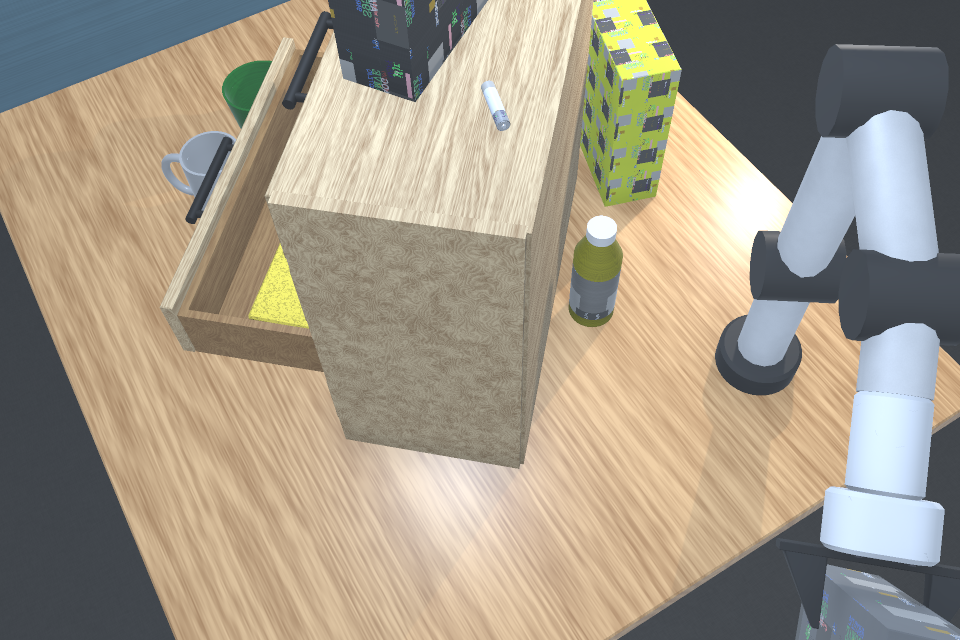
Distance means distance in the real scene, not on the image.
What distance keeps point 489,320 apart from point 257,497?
363mm

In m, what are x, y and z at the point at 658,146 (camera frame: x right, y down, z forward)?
(0.204, -0.198, 1.068)

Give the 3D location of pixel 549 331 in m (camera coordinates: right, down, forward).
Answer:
(0.078, 0.013, 1.044)

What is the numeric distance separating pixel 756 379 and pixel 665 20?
1.996m

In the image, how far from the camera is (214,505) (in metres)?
0.941

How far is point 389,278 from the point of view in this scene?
2.325 feet

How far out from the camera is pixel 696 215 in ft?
3.703

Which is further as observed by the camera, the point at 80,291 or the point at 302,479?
the point at 80,291

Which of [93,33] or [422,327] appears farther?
[93,33]

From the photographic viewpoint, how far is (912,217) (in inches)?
25.21

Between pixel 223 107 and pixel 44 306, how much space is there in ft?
1.164

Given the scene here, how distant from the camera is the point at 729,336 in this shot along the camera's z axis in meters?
0.994

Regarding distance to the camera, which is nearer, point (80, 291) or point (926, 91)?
point (926, 91)

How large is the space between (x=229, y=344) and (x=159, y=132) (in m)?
0.465

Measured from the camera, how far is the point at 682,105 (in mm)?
1229

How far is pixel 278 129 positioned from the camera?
1.024 meters

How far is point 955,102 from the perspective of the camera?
98.76 inches

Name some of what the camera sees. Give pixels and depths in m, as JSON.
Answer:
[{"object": "battery", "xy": [495, 106], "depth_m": 0.691}, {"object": "box", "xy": [627, 100], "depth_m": 0.995}]
